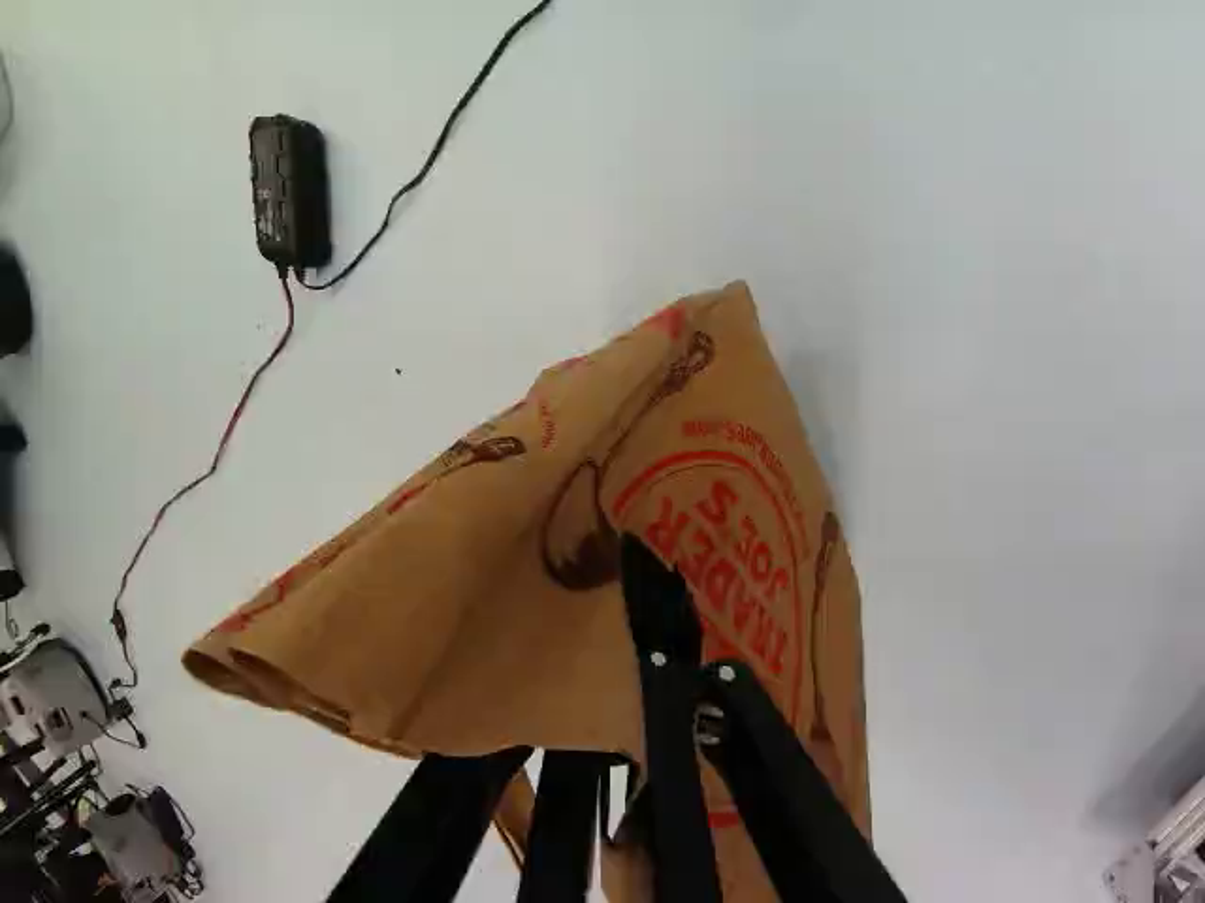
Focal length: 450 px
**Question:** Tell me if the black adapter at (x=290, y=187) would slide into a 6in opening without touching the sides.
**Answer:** yes

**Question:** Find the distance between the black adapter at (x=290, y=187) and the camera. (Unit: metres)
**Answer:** I'd say 0.574m.

